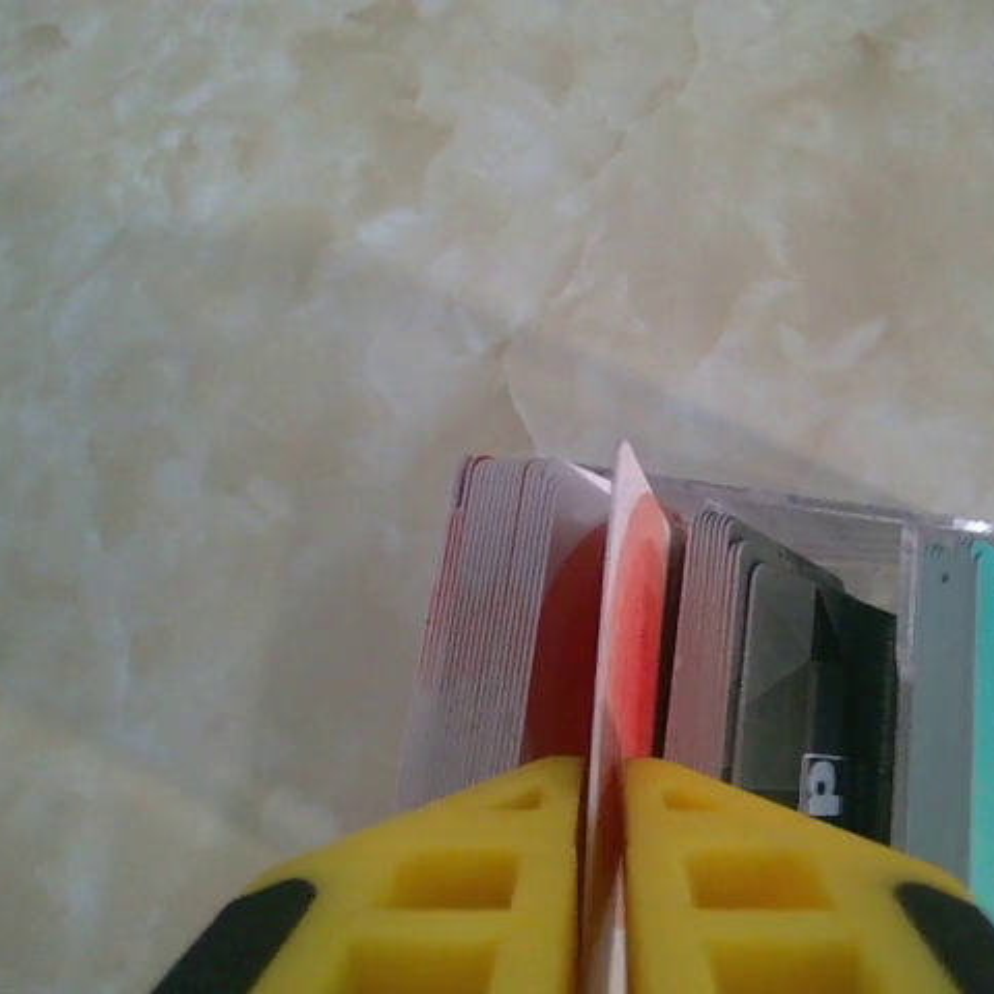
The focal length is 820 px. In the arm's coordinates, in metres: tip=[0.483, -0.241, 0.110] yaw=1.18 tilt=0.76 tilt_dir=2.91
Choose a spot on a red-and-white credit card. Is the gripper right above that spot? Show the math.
Red-and-white credit card: at (636, 601)
Spot straight below the gripper: (663, 778)
Offset right in the picture ≈ 0.003 m
Offset up in the picture ≈ 0.024 m
Picture right, in the arm's axes = (cos(yaw), sin(yaw)) = (cos(1.18), sin(1.18)) = (0.381, 0.925)
Picture up, in the arm's axes = (-sin(yaw), cos(yaw)) = (-0.925, 0.381)
Move = offset right × picture right + offset up × picture up = 0.003 × (0.381, 0.925) + 0.024 × (-0.925, 0.381) = (-0.021, 0.012) m
Target = tip + move = (0.483, -0.241) + (-0.021, 0.012) = (0.462, -0.229) m
Distance to move = √((-0.021)² + 0.012²) = 0.024 m
Lined up (within 0.02 m)? 0.024 ≥ 0.02, so no
